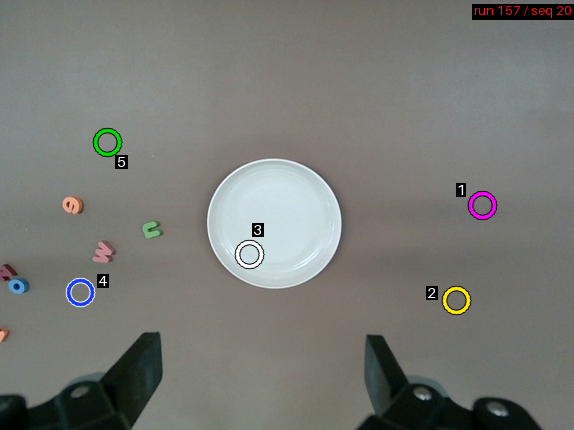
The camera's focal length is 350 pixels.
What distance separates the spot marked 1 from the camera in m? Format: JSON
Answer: {"answer_m": 0.525}
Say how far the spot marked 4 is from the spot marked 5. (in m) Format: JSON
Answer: {"answer_m": 0.252}
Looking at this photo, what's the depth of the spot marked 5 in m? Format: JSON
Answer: {"answer_m": 0.510}
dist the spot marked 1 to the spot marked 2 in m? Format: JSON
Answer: {"answer_m": 0.159}
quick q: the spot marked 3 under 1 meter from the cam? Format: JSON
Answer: {"answer": true}
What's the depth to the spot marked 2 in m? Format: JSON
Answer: {"answer_m": 0.560}
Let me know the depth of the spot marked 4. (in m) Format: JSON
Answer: {"answer_m": 0.566}
